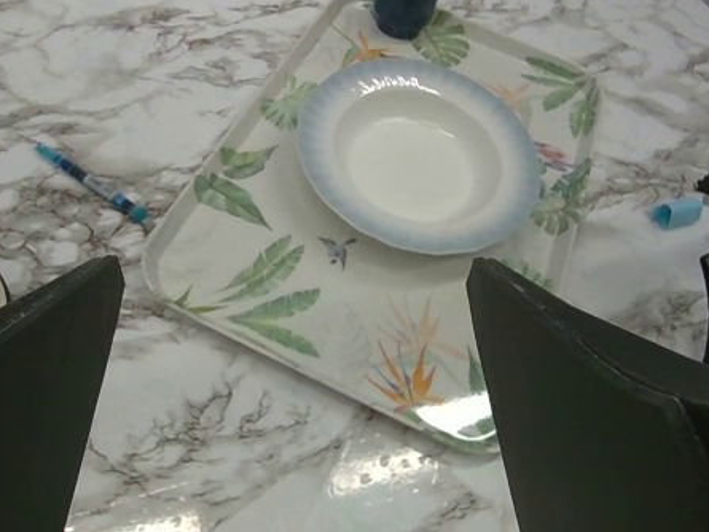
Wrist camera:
- A crop window starts centred on the image; to move it farther from the tray at 247,257, should it slide left or right?
- Right.
- Suppose a half-photo thumbnail must exclude the part of the tray at 247,257. Which half, left or right, should it show?
- Right.
